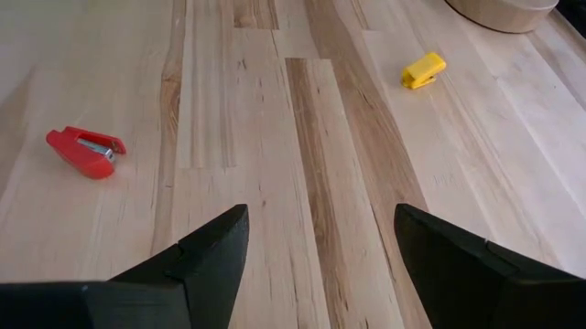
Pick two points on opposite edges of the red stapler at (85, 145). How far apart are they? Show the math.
Actual span ≈ 2.6 cm
Edges: (79, 171), (89, 130)
Span in pixels = √((89 − 79)² + (171 − 130)²) = 42 px
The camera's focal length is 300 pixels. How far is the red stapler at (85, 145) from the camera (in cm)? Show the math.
Distance = focal length × actual span / span in pixels = 300 × 2.6 / 42 = 18.6 cm
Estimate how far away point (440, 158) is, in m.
0.243
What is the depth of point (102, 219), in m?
0.174
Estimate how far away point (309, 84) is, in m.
0.261
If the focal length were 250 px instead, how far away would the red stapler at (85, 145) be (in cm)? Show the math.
Distance = focal length × actual span / span in pixels = 250 × 2.6 / 42 = 15.5 cm
